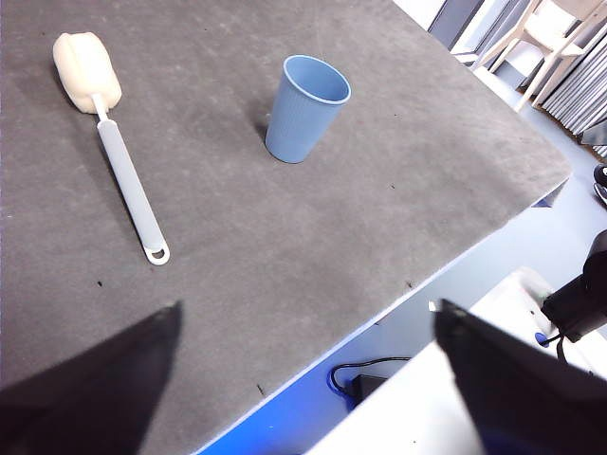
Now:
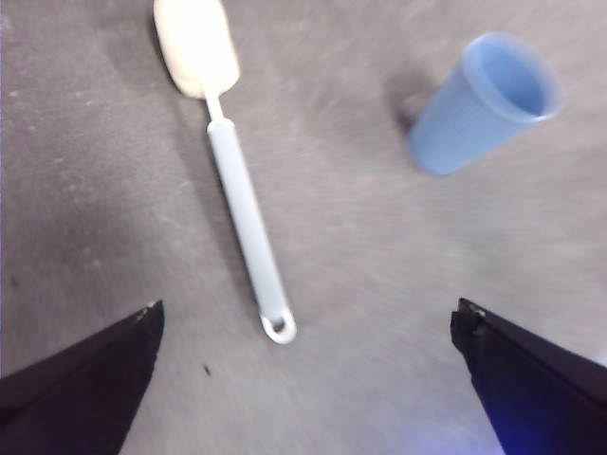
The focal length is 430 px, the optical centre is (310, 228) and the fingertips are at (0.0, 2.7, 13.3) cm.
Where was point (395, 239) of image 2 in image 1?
[255, 202]
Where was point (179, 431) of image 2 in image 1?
[77, 321]
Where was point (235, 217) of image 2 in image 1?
[120, 184]
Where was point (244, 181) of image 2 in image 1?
[126, 159]
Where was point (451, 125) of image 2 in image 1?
[285, 116]
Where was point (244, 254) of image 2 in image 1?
[128, 208]
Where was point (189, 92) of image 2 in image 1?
[83, 107]
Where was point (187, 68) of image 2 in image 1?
[79, 86]
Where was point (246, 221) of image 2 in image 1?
[129, 185]
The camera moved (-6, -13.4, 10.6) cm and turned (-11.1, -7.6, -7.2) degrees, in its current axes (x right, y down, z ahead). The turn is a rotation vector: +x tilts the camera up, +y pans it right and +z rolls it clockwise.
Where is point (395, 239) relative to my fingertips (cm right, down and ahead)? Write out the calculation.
Same point in image 1: (255, 202)
Lens distortion: small
Without the rotation = (255, 202) rotated by (11.1, 7.6, 7.2) degrees = (321, 114)
Shift in y = 114 - 239 = -125 px
Pixels from centre = 114 - 228 = -114 px
Depth = (focal length * move down - pixels from centre * move ahead) / shift = (430 * (-13.4) - (-114) * 10.6) / (-125) = (-5762 - (-1208.4)) / (-125) = -4553.6 / (-125) = 36.4 cm
Right of the camera = (x - centre x) * depth / focal length = (395 - 310) * 36.4 / 430 = 7.2 cm
Down from the camera = (y - centre y) * depth / focal length = (239 - 228) * 36.4 / 430 = 0.9 cm
Offset = (right, down, depth) - fingertips = (7.2, 0.9, 36.4) - (0.0, 2.7, 13.3) = (7.2, -1.8, 23.1) cm
If I closed now, would that point be between the fingertips? no
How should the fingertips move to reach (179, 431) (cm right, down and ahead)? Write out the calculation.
Same point in image 1: (77, 321)
Lens distortion: small
Without the rotation = (77, 321) rotated by (11.1, 7.6, 7.2) degrees = (145, 209)
Shift in y = 209 - 431 = -222 px
Pixels from centre = 209 - 228 = -19 px
Depth = (focal length * move down - pixels from centre * move ahead) / shift = (430 * (-13.4) - (-19) * 10.6) / (-222) = (-5762 - (-201.4)) / (-222) = -5560.6 / (-222) = 25.0 cm
Right of the camera = (x - centre x) * depth / focal length = (179 - 310) * 25.0 / 430 = -7.6 cm
Down from the camera = (y - centre y) * depth / focal length = (431 - 228) * 25.0 / 430 = 11.8 cm
Offset = (right, down, depth) - fingertips = (-7.6, 11.8, 25.0) - (0.0, 2.7, 13.3) = (-7.6, 9.1, 11.7) cm
If I closed now, would that point be between the fingertips? no
